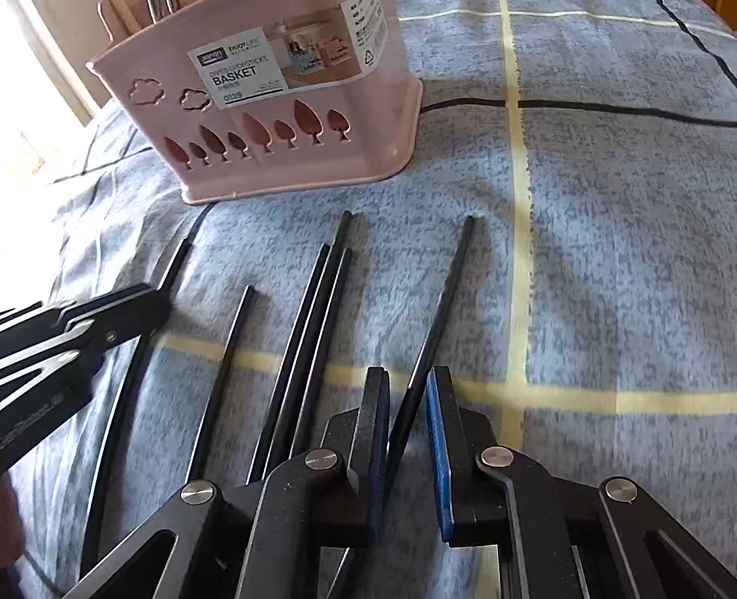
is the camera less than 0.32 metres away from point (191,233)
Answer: yes
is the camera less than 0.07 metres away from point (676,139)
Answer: no
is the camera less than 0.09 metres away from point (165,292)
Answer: no
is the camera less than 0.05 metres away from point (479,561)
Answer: no
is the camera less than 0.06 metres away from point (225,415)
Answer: no
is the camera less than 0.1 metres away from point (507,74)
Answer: no
